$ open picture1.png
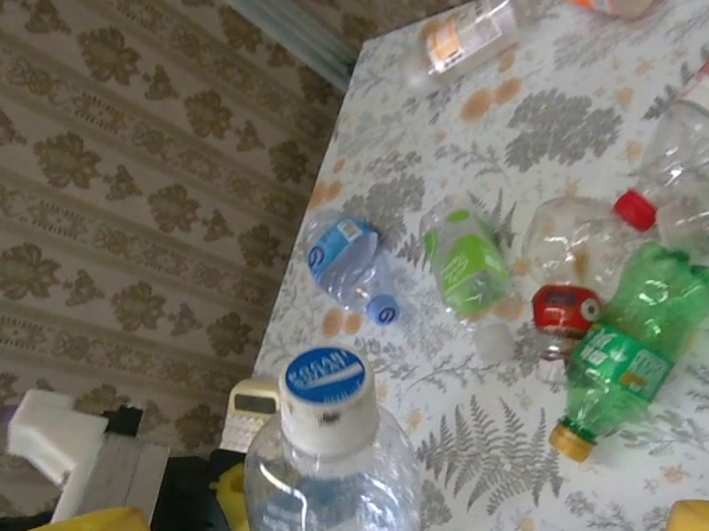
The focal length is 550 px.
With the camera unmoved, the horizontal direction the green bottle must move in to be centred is left.
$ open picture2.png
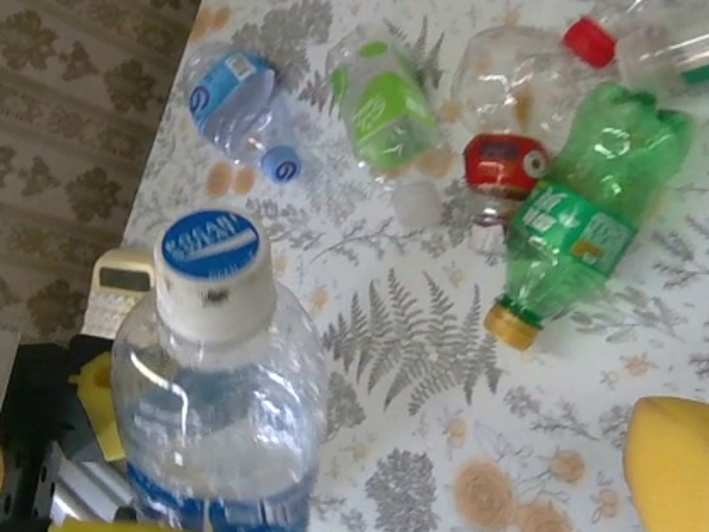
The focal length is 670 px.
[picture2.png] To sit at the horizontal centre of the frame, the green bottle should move left.
